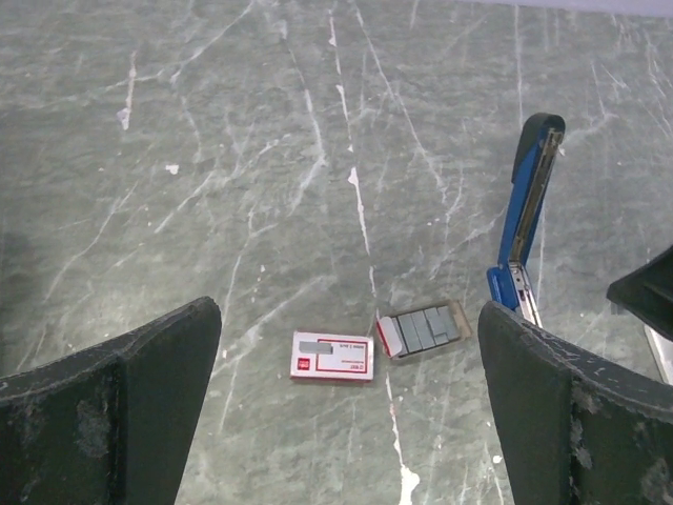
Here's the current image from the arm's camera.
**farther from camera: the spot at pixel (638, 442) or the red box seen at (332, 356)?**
the red box seen at (332, 356)

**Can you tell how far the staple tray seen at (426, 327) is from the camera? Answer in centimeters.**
about 41.1 centimeters

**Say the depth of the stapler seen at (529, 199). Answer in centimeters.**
about 39.2 centimeters

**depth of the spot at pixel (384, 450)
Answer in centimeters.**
about 37.0 centimeters

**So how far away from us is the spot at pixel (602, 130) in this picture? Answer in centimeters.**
about 55.4 centimeters

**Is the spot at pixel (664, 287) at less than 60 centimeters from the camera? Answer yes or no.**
yes

